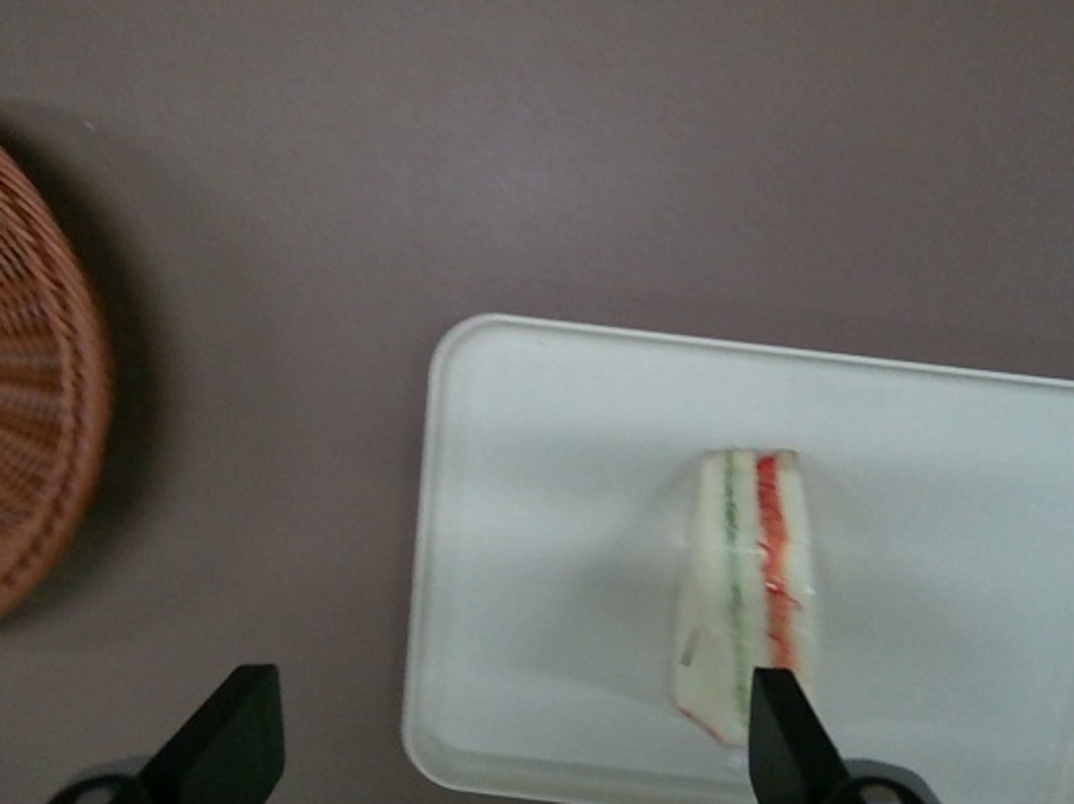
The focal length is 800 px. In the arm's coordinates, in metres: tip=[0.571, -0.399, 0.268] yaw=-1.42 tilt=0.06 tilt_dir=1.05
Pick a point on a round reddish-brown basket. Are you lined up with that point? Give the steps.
Round reddish-brown basket: at (11, 338)
Where the gripper would land: (577, 456)
Gap right in the picture ≈ -0.290 m
Gap up in the picture ≈ 0.064 m
Picture right, in the arm's axes = (cos(yaw), sin(yaw)) = (cos(-1.42), sin(-1.42)) = (0.150, -0.989)
Picture up, in the arm's axes = (-sin(yaw), cos(yaw)) = (0.989, 0.150)
Move = gap right × picture right + gap up × picture up = -0.290 × (0.150, -0.989) + 0.064 × (0.989, 0.150) = (0.020, 0.296) m
Target = tip + move = (0.571, -0.399) + (0.020, 0.296) = (0.591, -0.103) m
Distance to move = √(0.020² + 0.296²) = 0.297 m
Lined up (within 0.02 m)? 0.297 ≥ 0.02, so no
